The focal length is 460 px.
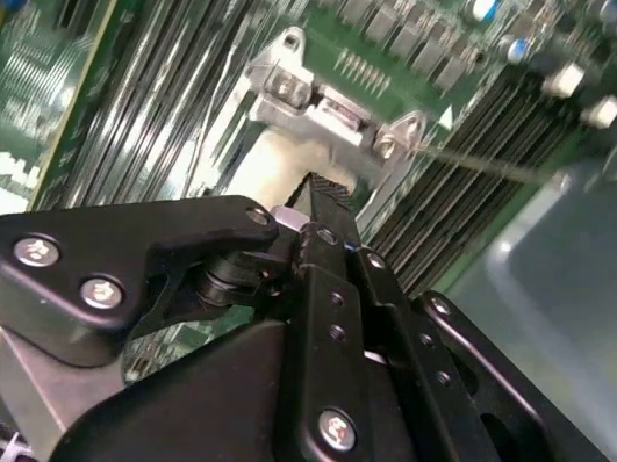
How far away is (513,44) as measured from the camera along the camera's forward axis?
16.4 cm

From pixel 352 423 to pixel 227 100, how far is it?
13.4 cm

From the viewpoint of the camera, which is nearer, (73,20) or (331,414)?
(331,414)

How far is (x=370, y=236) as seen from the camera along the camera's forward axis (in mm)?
202

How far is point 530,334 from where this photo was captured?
172 mm

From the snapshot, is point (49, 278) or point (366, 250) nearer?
point (49, 278)

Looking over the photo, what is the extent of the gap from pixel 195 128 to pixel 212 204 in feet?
0.249

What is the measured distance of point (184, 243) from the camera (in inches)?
3.67

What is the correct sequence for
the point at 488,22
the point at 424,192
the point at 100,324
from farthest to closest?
the point at 424,192, the point at 488,22, the point at 100,324

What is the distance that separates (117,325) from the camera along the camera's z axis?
68 millimetres

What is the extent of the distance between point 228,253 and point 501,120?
12.7 cm

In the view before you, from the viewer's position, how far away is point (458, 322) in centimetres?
12.1

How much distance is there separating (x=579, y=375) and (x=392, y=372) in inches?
3.50

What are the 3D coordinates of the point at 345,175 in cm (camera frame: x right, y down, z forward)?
(1.5, -2.2, 18.5)

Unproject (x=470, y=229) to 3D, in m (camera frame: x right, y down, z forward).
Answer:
(0.070, -0.001, 0.203)

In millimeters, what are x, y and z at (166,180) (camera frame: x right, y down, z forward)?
(-57, -20, 184)

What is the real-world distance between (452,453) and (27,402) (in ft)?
0.211

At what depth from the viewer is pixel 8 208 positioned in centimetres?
18.7

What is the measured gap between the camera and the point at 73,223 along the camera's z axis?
79mm

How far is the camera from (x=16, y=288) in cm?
6.4

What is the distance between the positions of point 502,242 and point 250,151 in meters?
0.118

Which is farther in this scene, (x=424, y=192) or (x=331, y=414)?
(x=424, y=192)

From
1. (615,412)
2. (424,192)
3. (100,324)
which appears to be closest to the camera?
(100,324)
